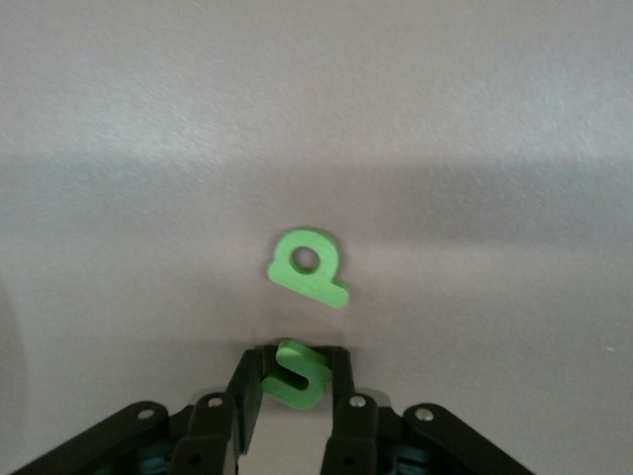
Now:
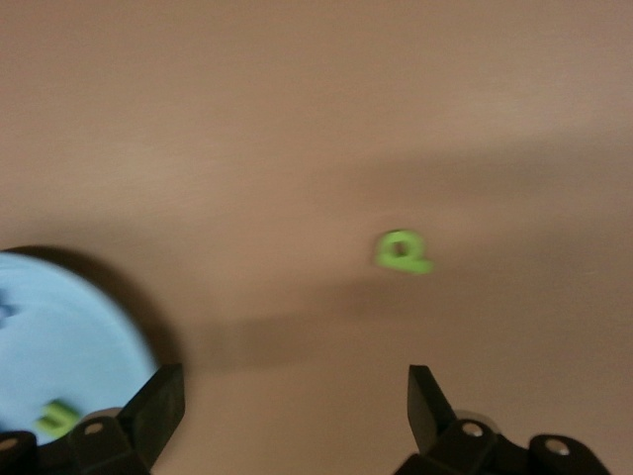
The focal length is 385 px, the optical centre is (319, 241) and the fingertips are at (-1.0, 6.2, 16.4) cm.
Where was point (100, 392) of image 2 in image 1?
out of view
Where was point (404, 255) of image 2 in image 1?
[310, 272]
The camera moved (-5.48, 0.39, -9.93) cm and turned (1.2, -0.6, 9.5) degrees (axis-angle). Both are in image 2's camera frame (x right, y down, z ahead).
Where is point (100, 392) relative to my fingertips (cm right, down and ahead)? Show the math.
Match in image 1: out of view, so can't triangulate
Estimated depth ~ 26.9 cm
Right of the camera ~ -15.5 cm
Down from the camera ~ 10.7 cm
From the fingertips = (right, down, depth) - fingertips = (-15.5, 10.7, 26.9) - (-1.0, 6.2, 16.4) = (-14.5, 4.5, 10.5) cm
Would the fingertips close on that exact spot? no
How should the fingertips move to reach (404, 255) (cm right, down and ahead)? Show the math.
Match in image 1: (310, 272)
Lens distortion: small
With the camera's turn undone = (310, 272) rotated by (-1.2, 0.6, -9.5) degrees = (320, 281)
Shift in x = 320 - 404 = -84 px
Pixels from centre = 320 - 319 = 1 px
Depth = (focal length * move right - pixels from centre * move ahead) / shift = (385 * (-5.48) - 1 * (-9.93)) / (-84) = (-2109.8 - (-9.93)) / (-84) = -2099.87 / (-84) = 25.0 cm
Right of the camera = (x - centre x) * depth / focal length = (404 - 319) * 25.0 / 385 = 5.5 cm
Down from the camera = (y - centre y) * depth / focal length = (255 - 241) * 25.0 / 385 = 0.9 cm
From the fingertips = (right, down, depth) - fingertips = (5.5, 0.9, 25.0) - (-1.0, 6.2, 16.4) = (6.5, -5.3, 8.6) cm
Would the fingertips close on that exact spot? no
